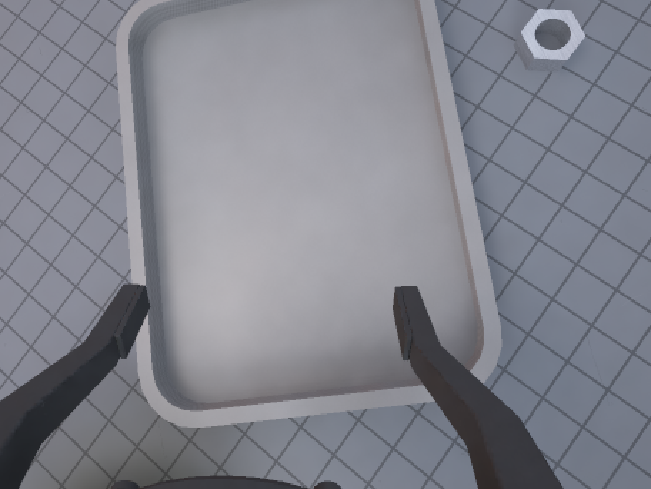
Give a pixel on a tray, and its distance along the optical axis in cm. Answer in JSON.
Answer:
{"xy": [297, 189], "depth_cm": 23.9}

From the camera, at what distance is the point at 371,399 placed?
8.35 inches

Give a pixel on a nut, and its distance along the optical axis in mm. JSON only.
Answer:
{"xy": [556, 27], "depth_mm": 224}

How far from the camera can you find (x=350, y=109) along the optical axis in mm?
239

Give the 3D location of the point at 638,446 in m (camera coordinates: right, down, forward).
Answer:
(0.138, 0.088, 0.213)

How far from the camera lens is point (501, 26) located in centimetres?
23.4

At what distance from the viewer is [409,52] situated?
0.777ft

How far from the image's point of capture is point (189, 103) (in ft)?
0.823

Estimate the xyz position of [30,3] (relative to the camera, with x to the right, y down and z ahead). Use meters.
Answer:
(-0.183, -0.149, 0.273)

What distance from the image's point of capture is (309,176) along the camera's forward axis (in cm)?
23.9

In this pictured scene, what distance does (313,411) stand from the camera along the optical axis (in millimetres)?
215

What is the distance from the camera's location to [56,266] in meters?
0.257
